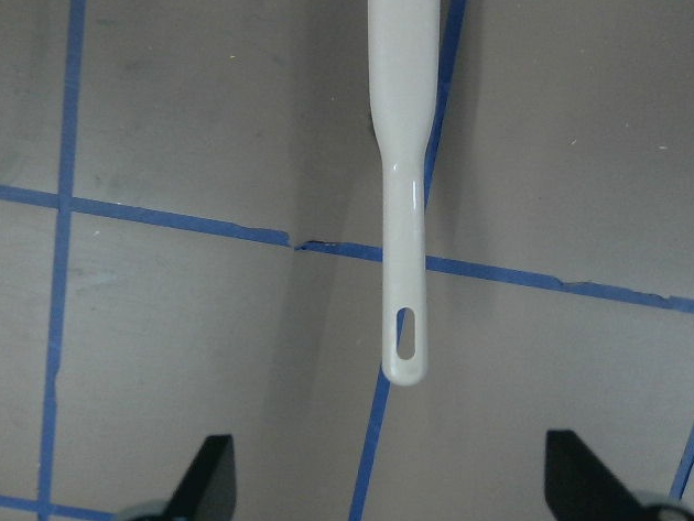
the spot at (618, 397) camera range (millimeters): 370
the spot at (20, 445)–the spot at (86, 83) distance (millimeters): 272
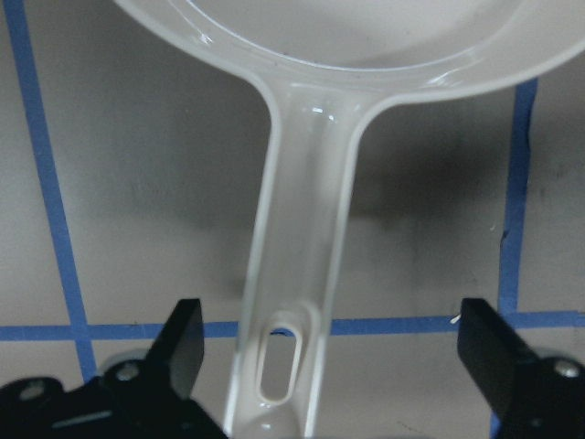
the spot at (210, 74) camera range (millimeters): 209
the spot at (100, 26)–the spot at (411, 135) distance (millimeters): 162
